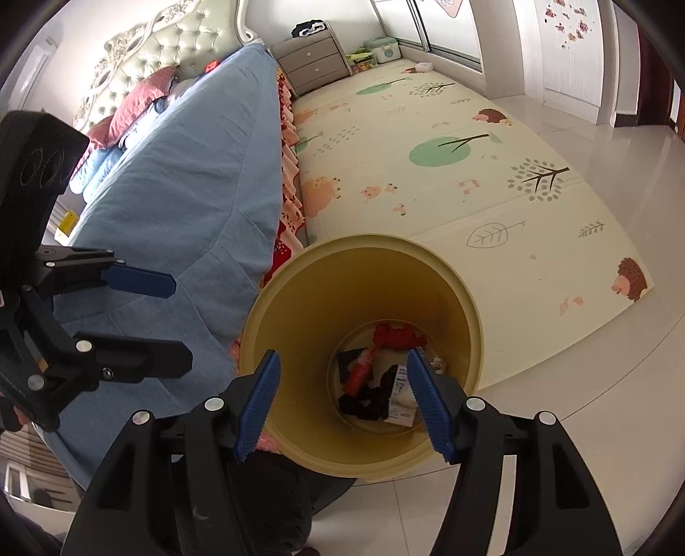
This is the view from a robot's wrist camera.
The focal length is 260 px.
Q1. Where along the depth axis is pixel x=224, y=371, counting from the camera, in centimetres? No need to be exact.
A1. 23

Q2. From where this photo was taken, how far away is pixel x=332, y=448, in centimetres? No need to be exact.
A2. 29

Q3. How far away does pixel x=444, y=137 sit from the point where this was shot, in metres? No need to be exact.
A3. 0.75

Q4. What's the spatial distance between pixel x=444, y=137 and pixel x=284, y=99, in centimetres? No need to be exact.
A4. 79

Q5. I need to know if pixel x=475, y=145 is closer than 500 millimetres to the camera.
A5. No

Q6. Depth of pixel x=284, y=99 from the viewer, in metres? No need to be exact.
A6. 1.02

